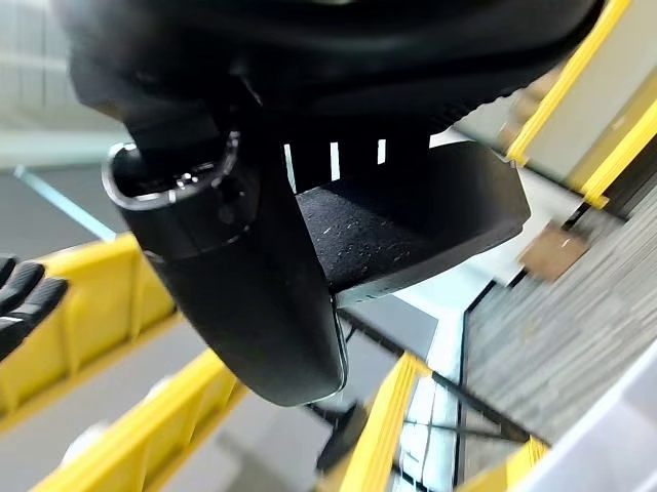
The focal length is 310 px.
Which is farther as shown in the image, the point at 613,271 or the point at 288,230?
the point at 613,271

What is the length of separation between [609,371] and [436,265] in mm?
1432

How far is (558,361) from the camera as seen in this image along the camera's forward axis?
53.47 inches

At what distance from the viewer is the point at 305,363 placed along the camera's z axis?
0.075 metres

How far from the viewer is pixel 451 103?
0.191 ft

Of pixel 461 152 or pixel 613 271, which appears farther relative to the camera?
pixel 613 271

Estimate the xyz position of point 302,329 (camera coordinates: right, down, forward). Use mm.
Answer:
(-5, 16, 69)

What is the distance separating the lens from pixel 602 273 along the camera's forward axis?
1414 mm

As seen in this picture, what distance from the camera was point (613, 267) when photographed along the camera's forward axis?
1358 mm

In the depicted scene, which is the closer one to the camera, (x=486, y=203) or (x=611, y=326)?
(x=486, y=203)

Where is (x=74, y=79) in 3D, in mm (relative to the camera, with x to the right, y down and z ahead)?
(-40, -28, 49)

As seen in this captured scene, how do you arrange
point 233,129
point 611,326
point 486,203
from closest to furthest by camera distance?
point 233,129
point 486,203
point 611,326

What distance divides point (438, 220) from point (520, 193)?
30 mm

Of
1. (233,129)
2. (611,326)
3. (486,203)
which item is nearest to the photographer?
(233,129)

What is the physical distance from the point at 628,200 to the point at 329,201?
1942 millimetres

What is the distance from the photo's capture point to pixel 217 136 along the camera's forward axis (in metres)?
0.053

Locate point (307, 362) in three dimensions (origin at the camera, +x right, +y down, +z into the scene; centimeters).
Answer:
(-0.5, 2.6, 7.5)

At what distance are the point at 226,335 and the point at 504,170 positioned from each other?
0.081m

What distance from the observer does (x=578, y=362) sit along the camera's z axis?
4.067ft

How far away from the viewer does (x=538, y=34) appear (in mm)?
48

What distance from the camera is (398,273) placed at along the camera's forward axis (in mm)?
72

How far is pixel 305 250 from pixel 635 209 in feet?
6.466
